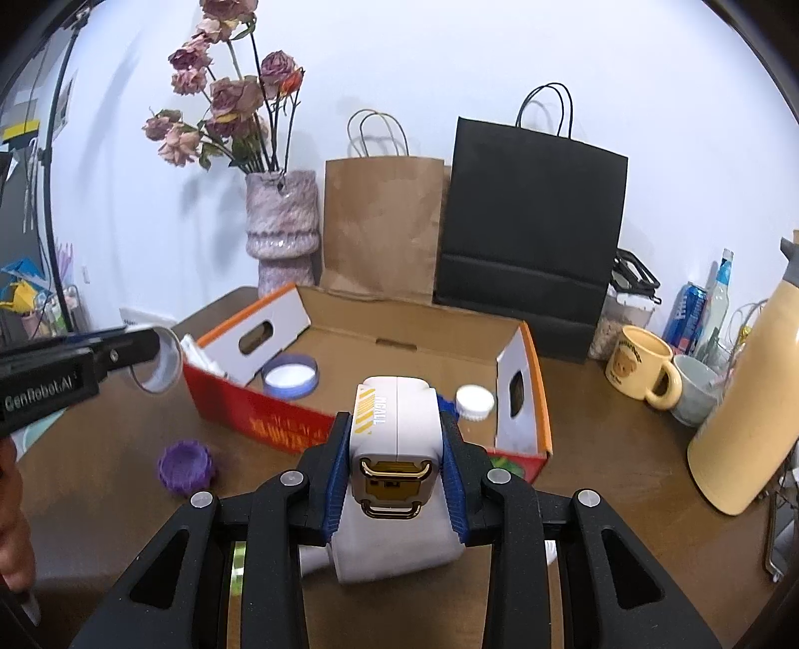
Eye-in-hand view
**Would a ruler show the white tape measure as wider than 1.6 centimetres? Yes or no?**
yes

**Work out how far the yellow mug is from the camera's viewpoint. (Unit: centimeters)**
31.8 centimetres

